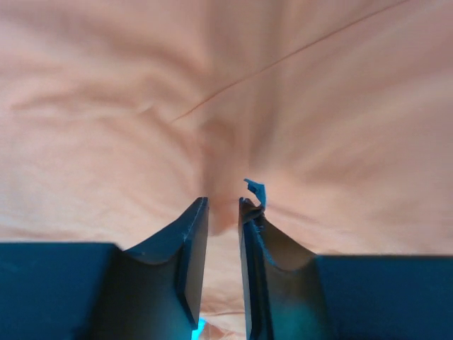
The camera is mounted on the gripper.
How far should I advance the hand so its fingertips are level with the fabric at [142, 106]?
5.4 cm.

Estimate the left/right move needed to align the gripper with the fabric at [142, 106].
Left: 4.9 cm.

